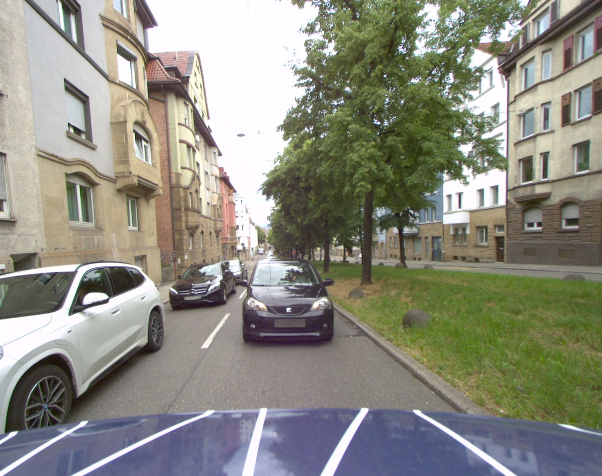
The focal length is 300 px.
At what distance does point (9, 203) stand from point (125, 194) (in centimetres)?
635

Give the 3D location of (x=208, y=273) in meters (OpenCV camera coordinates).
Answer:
(-4.08, 1.54, 12.42)

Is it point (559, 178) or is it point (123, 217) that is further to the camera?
point (559, 178)

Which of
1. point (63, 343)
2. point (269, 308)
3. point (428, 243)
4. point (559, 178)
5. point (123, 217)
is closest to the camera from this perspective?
point (63, 343)

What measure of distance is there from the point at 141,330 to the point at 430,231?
120ft

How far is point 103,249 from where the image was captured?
10.9 metres

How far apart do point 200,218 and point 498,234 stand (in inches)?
960

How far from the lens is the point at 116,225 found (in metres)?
12.1

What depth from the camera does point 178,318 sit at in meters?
8.32

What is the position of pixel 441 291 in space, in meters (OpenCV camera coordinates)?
(4.19, 1.67, 9.73)

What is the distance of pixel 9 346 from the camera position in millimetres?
2233

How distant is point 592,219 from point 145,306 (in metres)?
24.1

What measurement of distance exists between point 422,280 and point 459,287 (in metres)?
2.24

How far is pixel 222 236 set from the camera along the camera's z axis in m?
43.7

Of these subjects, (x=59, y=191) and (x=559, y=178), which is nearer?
(x=59, y=191)

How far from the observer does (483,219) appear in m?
28.3

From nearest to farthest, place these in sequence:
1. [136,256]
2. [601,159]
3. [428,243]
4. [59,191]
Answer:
[59,191], [136,256], [601,159], [428,243]

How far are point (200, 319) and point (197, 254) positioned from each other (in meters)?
18.4

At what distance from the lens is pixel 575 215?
2075 centimetres

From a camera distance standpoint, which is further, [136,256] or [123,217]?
[136,256]

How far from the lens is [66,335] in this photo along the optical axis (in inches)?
108

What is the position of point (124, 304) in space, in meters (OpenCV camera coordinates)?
(-2.63, 0.98, 4.06)

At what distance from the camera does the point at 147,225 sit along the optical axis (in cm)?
1525
